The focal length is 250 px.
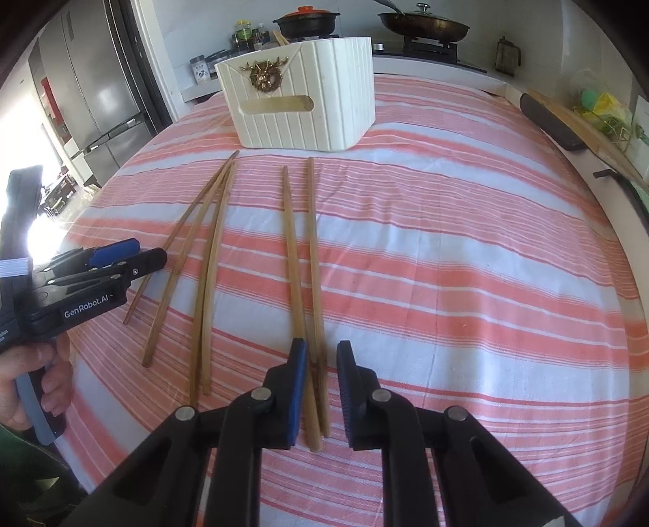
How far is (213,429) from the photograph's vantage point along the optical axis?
0.064 meters

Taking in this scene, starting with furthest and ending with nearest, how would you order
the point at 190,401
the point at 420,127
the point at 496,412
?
the point at 420,127 > the point at 190,401 > the point at 496,412

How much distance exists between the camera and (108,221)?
0.253 metres

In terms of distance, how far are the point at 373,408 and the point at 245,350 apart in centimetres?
8.8

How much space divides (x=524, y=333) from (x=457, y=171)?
0.167 meters

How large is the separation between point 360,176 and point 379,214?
0.054 metres

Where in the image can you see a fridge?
(93, 93)

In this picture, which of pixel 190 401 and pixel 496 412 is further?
pixel 190 401

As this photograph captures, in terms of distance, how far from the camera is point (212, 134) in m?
0.330

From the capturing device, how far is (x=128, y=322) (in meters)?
0.156

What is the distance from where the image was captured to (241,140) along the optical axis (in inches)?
10.74

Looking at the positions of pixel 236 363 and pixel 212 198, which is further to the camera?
pixel 212 198

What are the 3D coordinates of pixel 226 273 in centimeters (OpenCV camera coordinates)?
(-6.6, -0.5, 16.9)

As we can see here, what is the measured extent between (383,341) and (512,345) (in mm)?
83

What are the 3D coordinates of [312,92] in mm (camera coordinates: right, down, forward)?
(-7, -178, 187)

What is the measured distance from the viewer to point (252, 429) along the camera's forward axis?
6.0cm

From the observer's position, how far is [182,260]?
18.1 cm

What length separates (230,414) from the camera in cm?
6.5

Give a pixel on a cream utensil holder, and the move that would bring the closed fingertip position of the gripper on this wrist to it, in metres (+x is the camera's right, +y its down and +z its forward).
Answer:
(300, 109), offset (-0.021, -0.210, 0.080)
